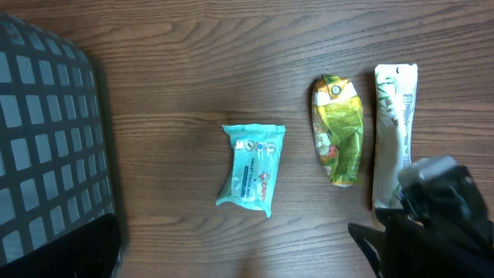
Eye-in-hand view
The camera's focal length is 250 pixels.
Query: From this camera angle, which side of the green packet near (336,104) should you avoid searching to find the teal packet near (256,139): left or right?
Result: Right
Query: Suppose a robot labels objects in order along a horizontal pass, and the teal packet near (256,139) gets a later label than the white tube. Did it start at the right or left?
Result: Right
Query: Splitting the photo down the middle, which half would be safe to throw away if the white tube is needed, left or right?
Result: Left
